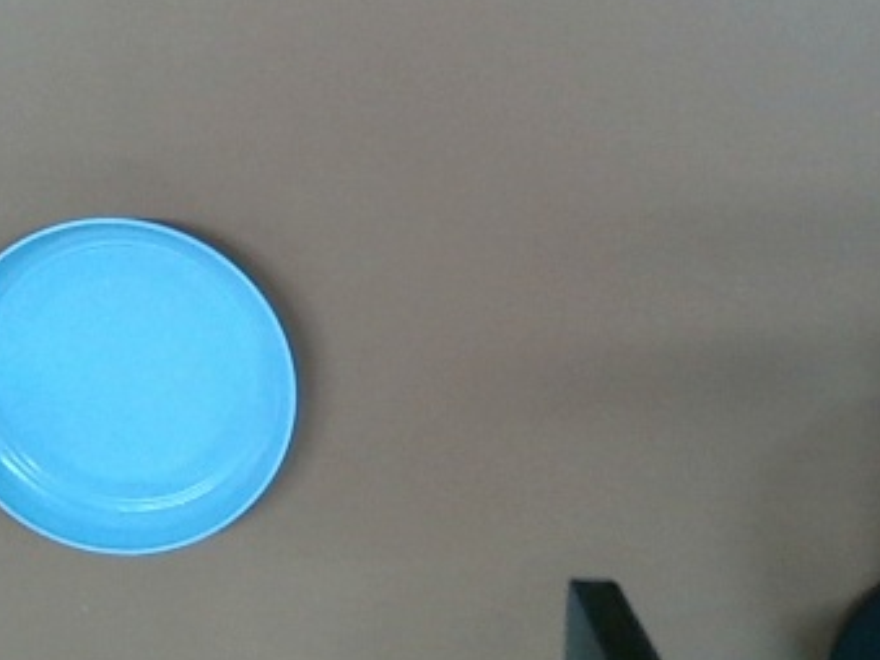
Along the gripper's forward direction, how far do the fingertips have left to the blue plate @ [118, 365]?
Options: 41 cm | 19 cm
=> 41 cm
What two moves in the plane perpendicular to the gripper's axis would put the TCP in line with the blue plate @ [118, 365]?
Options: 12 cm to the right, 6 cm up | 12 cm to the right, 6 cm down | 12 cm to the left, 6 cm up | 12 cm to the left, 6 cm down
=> 12 cm to the left, 6 cm down
